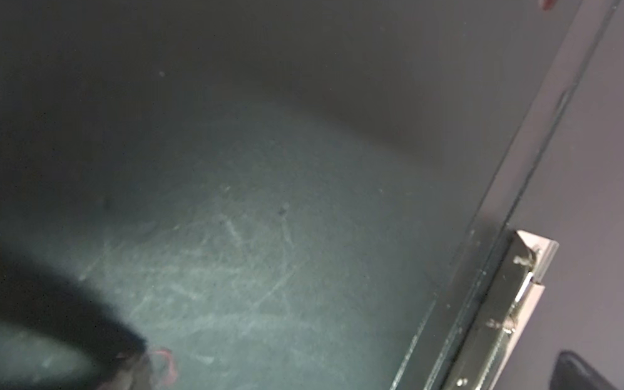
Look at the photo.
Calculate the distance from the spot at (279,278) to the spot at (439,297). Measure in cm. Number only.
5.7
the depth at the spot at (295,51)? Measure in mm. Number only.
81
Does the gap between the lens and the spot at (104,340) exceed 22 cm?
no
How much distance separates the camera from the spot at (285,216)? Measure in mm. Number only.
96
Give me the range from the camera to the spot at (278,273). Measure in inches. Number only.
4.0
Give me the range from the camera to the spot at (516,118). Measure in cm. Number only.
11.5
